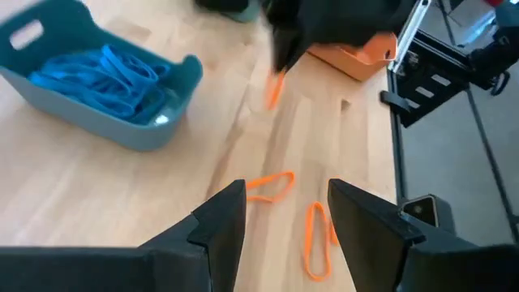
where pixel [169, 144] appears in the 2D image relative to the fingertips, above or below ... above
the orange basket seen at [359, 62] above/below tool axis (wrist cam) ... 4.3 centimetres up
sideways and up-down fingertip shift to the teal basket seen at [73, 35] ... 19.7 centimetres to the left and 7.3 centimetres up
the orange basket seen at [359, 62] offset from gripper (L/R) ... 14.1 centimetres to the right
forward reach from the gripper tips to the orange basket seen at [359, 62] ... 33.3 centimetres
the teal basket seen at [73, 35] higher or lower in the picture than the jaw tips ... higher
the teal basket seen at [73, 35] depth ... 25.7 centimetres
